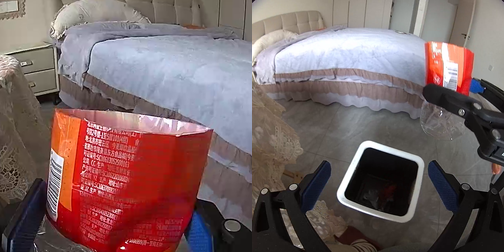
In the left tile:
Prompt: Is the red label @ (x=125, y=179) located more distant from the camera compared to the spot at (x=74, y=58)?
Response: No.

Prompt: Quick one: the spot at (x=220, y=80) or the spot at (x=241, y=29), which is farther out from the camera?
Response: spot at (x=241, y=29)

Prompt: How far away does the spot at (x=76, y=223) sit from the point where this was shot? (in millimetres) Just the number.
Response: 82

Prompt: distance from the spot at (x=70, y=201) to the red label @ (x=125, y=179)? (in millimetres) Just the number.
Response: 25

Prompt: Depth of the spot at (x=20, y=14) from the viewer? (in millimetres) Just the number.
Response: 1501

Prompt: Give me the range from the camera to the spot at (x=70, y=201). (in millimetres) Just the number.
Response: 82

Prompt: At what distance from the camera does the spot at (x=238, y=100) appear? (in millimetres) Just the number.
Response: 564

